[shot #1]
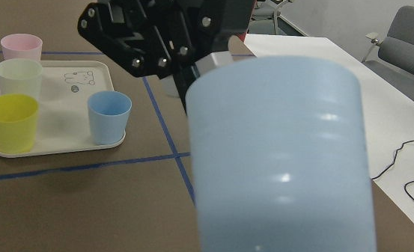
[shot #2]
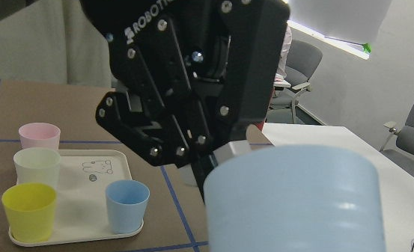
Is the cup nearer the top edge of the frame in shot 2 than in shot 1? No.
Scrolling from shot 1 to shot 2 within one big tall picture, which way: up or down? Up.
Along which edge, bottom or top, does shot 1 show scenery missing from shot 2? Bottom.
